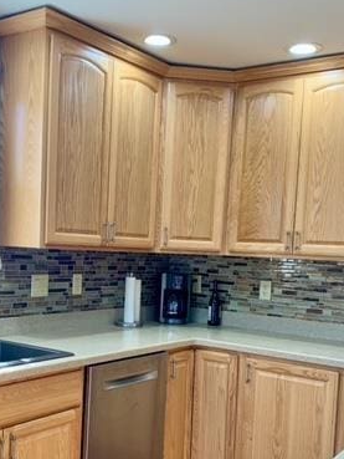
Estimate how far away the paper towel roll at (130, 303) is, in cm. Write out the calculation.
Endpoints: (130, 275), (128, 325)
Physical size ≈ 27.7 cm
Apparent size = sqrt((130 - 128)^2 + (325 - 275)^2) = 50 px
Focal length ≈ 600 px
Distance from the camera = focal length * physical size / apparent size = 600 * 27.7 / 50 = 332.4 cm
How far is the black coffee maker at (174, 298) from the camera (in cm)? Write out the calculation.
Endpoints: (176, 272), (173, 324)
Physical size ≈ 30.7 cm
Apparent size = sqrt((176 - 173)^2 + (324 - 272)^2) = 52 px
Distance from the camera = focal length * physical size / apparent size = 600 * 30.7 / 52 = 354.2 cm
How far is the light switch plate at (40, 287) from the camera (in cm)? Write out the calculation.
Endpoints: (39, 273), (39, 298)
Physical size ≈ 12.2 cm
Apparent size = 298 - 273 = 25 px
Distance from the camera = focal length * physical size / apparent size = 600 * 12.2 / 25 = 292.8 cm
